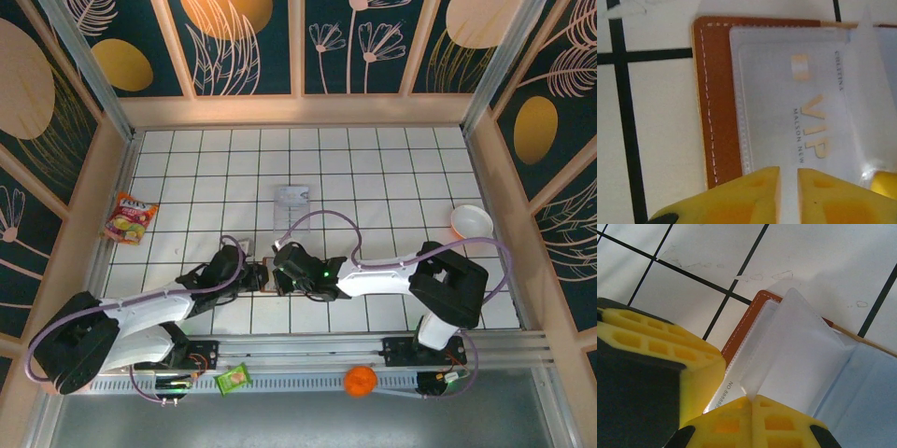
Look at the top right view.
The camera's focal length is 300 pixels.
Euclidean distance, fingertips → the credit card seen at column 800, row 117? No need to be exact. Roughly 4 cm.
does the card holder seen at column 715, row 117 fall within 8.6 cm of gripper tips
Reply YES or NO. YES.
